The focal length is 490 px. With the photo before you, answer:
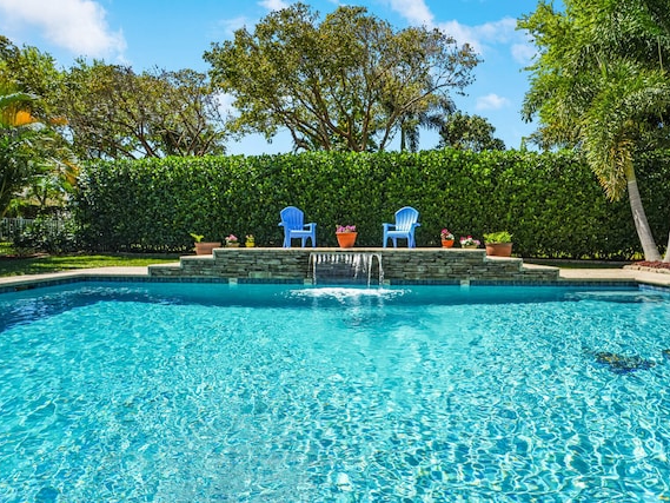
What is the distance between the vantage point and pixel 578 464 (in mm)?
2718

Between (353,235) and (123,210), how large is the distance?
7.47m

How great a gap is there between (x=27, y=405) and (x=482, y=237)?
35.7 ft

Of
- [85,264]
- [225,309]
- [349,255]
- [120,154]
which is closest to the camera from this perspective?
[225,309]

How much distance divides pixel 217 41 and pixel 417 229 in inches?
440

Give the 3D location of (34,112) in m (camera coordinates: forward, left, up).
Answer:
(18.71, 11.40, 5.28)

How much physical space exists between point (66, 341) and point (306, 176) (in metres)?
8.43

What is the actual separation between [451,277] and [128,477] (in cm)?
806

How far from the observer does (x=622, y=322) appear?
6.35 metres

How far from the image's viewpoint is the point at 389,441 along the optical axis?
120 inches

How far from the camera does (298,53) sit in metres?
16.4

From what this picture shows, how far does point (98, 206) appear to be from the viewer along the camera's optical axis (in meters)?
14.6

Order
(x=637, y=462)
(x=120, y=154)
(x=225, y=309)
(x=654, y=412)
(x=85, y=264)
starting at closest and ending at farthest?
(x=637, y=462), (x=654, y=412), (x=225, y=309), (x=85, y=264), (x=120, y=154)

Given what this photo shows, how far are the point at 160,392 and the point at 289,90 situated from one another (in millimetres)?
16148

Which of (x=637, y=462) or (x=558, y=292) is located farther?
(x=558, y=292)

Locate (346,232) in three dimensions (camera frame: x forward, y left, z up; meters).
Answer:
(11.07, -0.27, 0.43)

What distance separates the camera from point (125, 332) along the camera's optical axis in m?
5.99

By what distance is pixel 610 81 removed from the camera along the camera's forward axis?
36.3 feet

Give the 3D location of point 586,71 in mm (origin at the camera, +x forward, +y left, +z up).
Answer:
(11633, -6096, 4358)

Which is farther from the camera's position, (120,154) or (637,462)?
(120,154)

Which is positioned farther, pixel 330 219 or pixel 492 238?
pixel 330 219

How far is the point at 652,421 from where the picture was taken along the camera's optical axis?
3316mm

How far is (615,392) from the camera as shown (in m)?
3.83
